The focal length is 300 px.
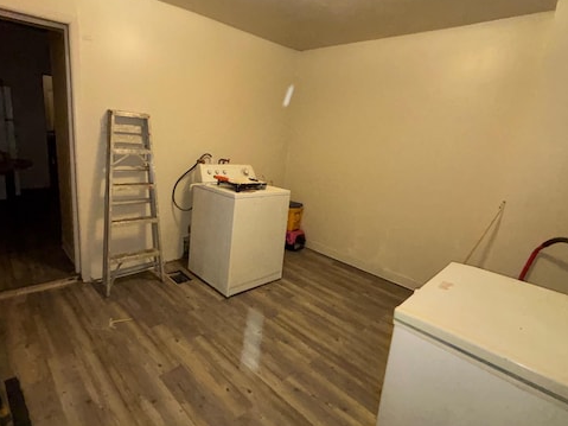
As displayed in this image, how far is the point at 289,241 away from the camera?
12.0 feet

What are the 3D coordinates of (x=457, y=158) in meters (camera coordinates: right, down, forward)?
(1.47, -0.49, 2.71)

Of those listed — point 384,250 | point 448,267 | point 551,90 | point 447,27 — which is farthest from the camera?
point 384,250

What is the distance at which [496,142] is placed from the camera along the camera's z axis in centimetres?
252

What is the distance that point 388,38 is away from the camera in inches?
114

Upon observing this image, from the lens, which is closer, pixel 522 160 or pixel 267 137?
pixel 522 160

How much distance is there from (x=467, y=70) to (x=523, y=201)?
1.14 metres

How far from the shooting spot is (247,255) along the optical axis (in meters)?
2.54

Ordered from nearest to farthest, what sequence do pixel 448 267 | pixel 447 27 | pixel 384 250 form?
pixel 448 267, pixel 447 27, pixel 384 250

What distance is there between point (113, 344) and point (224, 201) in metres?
1.23

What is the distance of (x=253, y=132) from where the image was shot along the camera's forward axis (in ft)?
11.2

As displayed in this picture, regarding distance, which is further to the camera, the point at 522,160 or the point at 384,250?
the point at 384,250

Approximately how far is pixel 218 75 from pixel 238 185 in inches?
50.3

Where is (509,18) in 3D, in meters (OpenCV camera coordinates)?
(1.68, -1.49, 2.34)

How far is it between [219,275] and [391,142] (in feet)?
6.85

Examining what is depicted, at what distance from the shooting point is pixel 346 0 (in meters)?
2.15

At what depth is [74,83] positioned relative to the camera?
6.54 feet

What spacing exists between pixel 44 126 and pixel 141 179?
3607mm

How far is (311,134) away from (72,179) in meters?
2.58

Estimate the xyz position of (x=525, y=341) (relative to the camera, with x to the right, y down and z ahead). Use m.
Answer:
(0.69, 0.36, 0.97)

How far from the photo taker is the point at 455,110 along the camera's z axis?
8.73 ft

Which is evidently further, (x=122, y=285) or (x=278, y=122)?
(x=278, y=122)

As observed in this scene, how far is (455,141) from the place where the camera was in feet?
8.84
